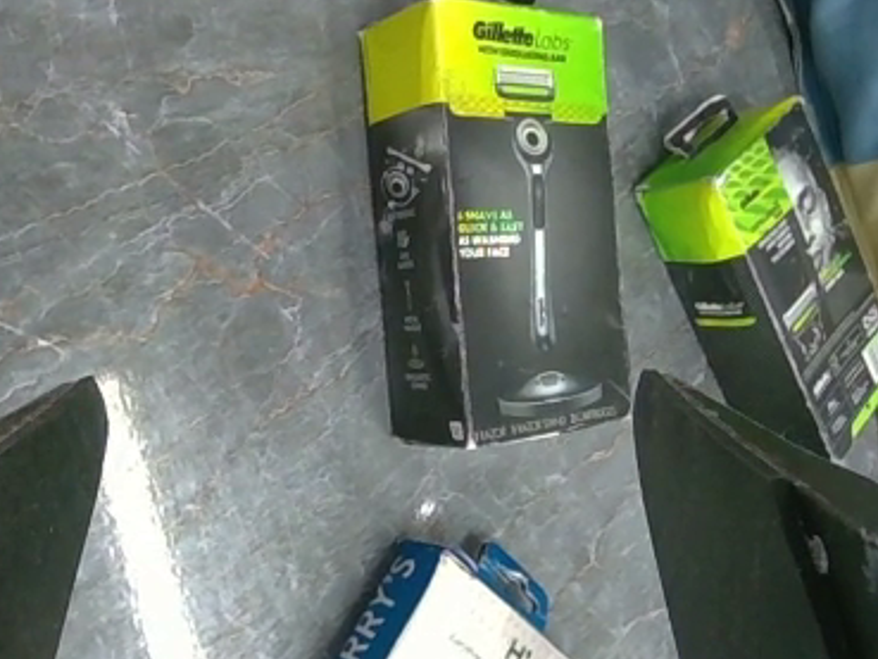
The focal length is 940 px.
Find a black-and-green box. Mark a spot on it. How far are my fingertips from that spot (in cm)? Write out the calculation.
Where the fingertips would meet: pixel (367, 398), depth ≈ 14.9 cm
Black-and-green box: pixel (741, 208), depth ≈ 47.1 cm
Ahead = object depth − fingertip depth = 47.1 − 14.9 = 32.2 cm
Right of the fingertips ≈ 18.6 cm
Down from the fingertips ≈ -5.6 cm
Distance = √(ahead² + right² + down²) = √(32.2² + 18.6² + (-5.6)²) = 37.6 cm
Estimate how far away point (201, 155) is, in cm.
36.6
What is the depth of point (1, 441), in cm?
11.2
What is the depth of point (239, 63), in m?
0.378
